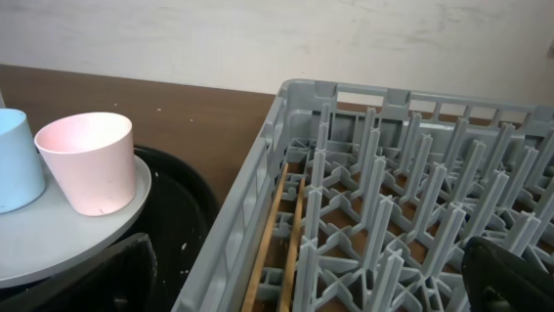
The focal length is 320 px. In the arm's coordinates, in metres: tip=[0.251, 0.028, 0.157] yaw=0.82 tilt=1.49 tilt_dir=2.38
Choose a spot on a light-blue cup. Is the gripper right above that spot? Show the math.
Light-blue cup: pixel (19, 176)
Where the gripper would land: below the image
Error right in the image: about -0.271 m
Error up in the image: about 0.179 m
Image right, in the arm's axes = (cos(yaw), sin(yaw)) = (cos(0.82), sin(0.82)) = (0.682, 0.731)
Image up, in the arm's axes = (-sin(yaw), cos(yaw)) = (-0.731, 0.682)
Move = error right * image right + error up * image up = -0.271 * (0.682, 0.731) + 0.179 * (-0.731, 0.682) = (-0.316, -0.076) m
New position = tip + move = (0.251, 0.028) + (-0.316, -0.076) = (-0.065, -0.048) m
Length of the move = sqrt((-0.316)^2 + (-0.076)^2) = 0.325 m
Lined up (within 0.02 m)? 0.325 >= 0.02, so no
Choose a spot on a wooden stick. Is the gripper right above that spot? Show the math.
Wooden stick: pixel (255, 276)
Where the gripper would land: below the image
Error right in the image: about -0.030 m
Error up in the image: about 0.100 m
Image right, in the arm's axes = (cos(yaw), sin(yaw)) = (cos(0.82), sin(0.82)) = (0.682, 0.731)
Image up, in the arm's axes = (-sin(yaw), cos(yaw)) = (-0.731, 0.682)
Move = error right * image right + error up * image up = -0.030 * (0.682, 0.731) + 0.100 * (-0.731, 0.682) = (-0.094, 0.046) m
New position = tip + move = (0.251, 0.028) + (-0.094, 0.046) = (0.157, 0.074) m
Length of the move = sqrt((-0.094)^2 + 0.046^2) = 0.105 m
Lined up (within 0.02 m)? 0.105 >= 0.02, so no
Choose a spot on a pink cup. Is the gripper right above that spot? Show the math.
Pink cup: pixel (84, 142)
Where the gripper would land: below the image
Error right in the image: about -0.219 m
Error up in the image: about 0.209 m
Image right, in the arm's axes = (cos(yaw), sin(yaw)) = (cos(0.82), sin(0.82)) = (0.682, 0.731)
Image up, in the arm's axes = (-sin(yaw), cos(yaw)) = (-0.731, 0.682)
Move = error right * image right + error up * image up = -0.219 * (0.682, 0.731) + 0.209 * (-0.731, 0.682) = (-0.302, -0.018) m
New position = tip + move = (0.251, 0.028) + (-0.302, -0.018) = (-0.051, 0.010) m
Length of the move = sqrt((-0.302)^2 + (-0.018)^2) = 0.303 m
Lined up (within 0.02 m)? 0.303 >= 0.02, so no
